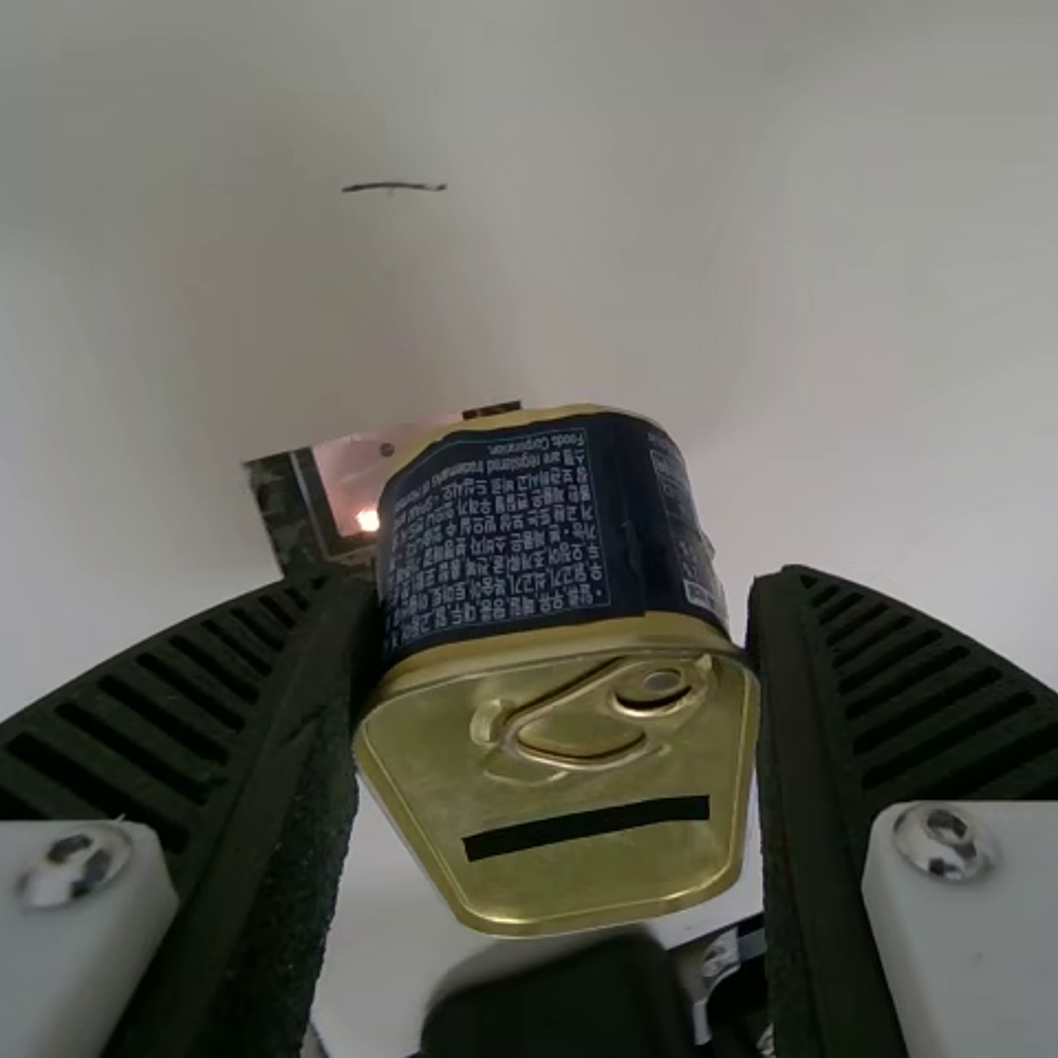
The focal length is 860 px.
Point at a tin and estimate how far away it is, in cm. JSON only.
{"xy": [602, 860], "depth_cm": 13.3}
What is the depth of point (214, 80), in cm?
17.5
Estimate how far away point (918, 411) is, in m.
0.262
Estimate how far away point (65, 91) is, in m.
0.168
